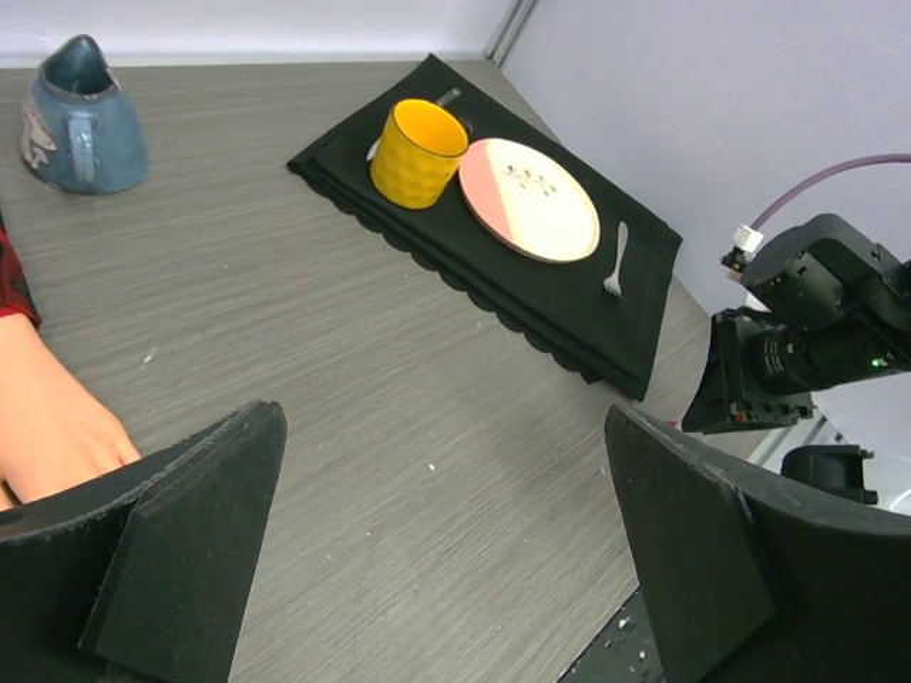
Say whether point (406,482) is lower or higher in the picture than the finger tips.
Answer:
lower
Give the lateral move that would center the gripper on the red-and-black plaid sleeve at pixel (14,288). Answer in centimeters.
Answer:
left: 28.8 cm
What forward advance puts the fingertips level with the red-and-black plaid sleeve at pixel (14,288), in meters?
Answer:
0.184 m
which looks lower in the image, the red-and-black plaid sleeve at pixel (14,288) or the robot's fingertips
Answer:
the robot's fingertips
